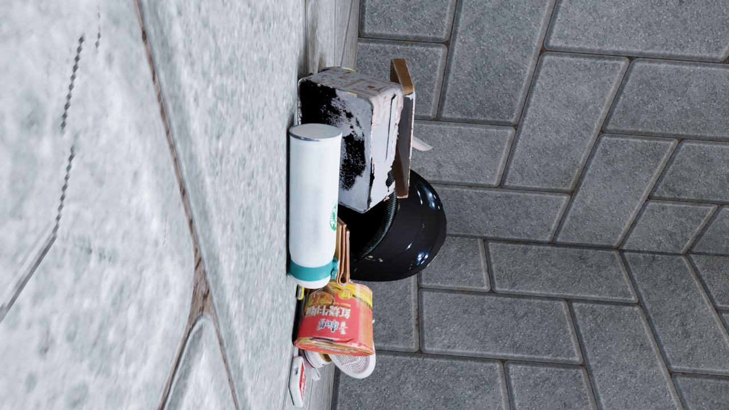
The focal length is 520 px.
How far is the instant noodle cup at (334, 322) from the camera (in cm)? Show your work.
Edges: (293, 341), (373, 341)
Actual span parallel to the image plane ~ 13.6 cm
Span in pixels = 373 - 293 = 80 px
Depth = focal length * actual span / span in pixels = 520 * 13.6 / 80 = 88.4 cm
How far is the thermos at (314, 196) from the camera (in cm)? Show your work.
Edges: (315, 123), (313, 288)
Actual span parallel to the image plane ~ 22.2 cm
Span in pixels = sqrt((315 - 313)**2 + (288 - 123)**2) = 165 px
Depth = focal length * actual span / span in pixels = 520 * 22.2 / 165 = 70.0 cm
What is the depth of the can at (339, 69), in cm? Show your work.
Edges: (321, 69), (356, 95)
Actual span parallel to the image plane ~ 8.4 cm
Span in pixels = sqrt((356 - 321)**2 + (95 - 69)**2) = 44 px
Depth = focal length * actual span / span in pixels = 520 * 8.4 / 44 = 99.3 cm
